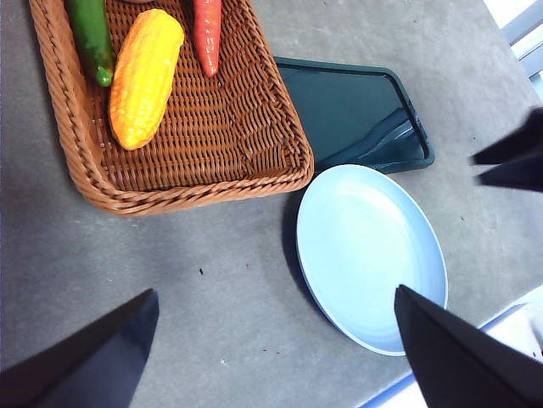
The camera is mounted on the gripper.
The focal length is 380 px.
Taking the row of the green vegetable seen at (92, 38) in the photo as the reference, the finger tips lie below it.
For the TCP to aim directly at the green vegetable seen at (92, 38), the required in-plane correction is 153 mm left and 87 mm up.
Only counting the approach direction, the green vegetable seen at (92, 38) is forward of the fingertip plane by 240 mm.
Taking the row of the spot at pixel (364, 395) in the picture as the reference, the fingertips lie above it.
